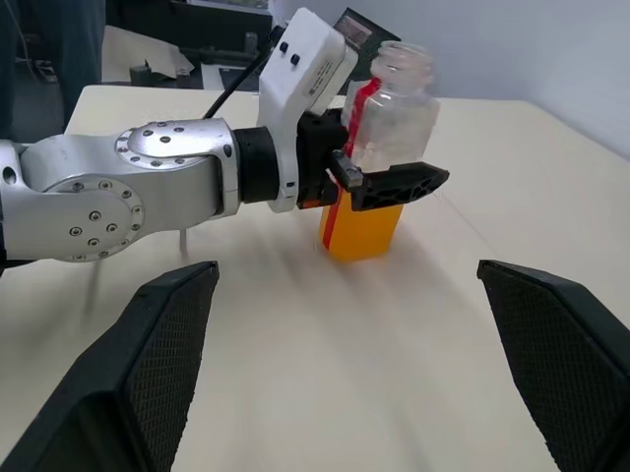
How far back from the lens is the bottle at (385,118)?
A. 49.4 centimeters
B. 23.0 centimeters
B.
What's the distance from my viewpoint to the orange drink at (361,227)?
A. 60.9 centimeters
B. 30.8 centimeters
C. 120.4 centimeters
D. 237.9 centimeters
B.
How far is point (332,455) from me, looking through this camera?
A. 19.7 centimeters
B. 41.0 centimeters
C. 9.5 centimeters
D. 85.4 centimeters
A.
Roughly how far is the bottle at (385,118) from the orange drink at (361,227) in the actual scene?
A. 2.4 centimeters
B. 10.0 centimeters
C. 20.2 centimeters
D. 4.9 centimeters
B.
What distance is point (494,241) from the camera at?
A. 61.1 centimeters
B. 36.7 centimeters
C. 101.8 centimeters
B.
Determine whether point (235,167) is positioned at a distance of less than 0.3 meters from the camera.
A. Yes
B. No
A.
